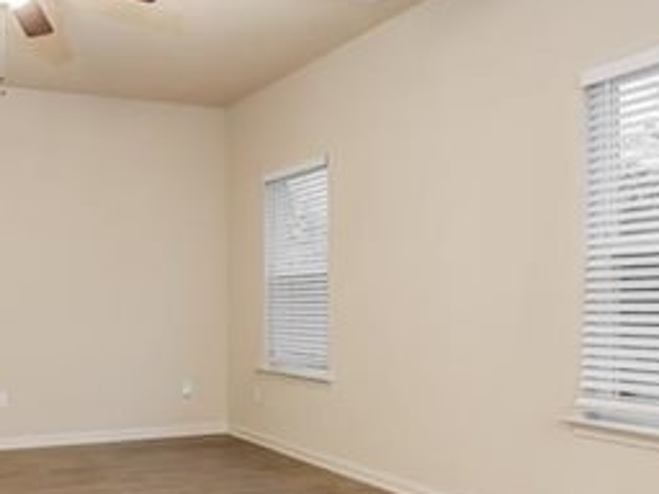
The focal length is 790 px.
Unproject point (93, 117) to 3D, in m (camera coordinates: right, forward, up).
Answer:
(-1.91, 6.16, 1.04)

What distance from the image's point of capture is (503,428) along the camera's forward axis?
12.9ft

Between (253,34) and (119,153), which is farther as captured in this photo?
(119,153)

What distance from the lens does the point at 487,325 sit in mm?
4060

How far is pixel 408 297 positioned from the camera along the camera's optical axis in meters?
4.62

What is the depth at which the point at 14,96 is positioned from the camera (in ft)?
19.2

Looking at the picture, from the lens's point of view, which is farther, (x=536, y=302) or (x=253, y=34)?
(x=253, y=34)

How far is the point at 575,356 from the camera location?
361cm

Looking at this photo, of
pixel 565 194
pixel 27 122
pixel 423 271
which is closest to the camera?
pixel 565 194

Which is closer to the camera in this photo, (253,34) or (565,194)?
(565,194)

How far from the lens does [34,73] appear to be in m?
5.49

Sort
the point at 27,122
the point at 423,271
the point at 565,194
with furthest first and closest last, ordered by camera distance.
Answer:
the point at 27,122 > the point at 423,271 > the point at 565,194

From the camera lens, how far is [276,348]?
6047mm

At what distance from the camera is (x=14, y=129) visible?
583 cm

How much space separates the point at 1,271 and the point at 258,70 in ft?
8.04

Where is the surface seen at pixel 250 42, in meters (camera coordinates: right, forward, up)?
(-0.53, 5.07, 1.29)

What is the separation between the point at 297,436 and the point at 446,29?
2.93 m

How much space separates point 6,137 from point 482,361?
3.93 metres

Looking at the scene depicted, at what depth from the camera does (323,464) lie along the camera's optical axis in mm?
5271

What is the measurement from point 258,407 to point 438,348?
2.25 m

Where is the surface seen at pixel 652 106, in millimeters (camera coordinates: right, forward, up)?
(1244, 3406, 544)

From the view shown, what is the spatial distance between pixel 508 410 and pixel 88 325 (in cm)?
349

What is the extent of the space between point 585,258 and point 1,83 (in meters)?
4.32
